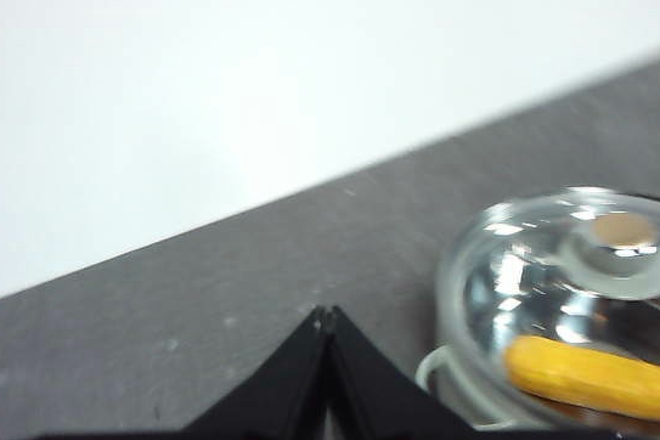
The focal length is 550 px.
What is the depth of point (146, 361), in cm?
59.1
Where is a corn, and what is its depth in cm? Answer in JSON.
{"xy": [604, 381], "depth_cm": 39.6}
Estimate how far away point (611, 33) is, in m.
0.87
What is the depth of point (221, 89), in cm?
67.6
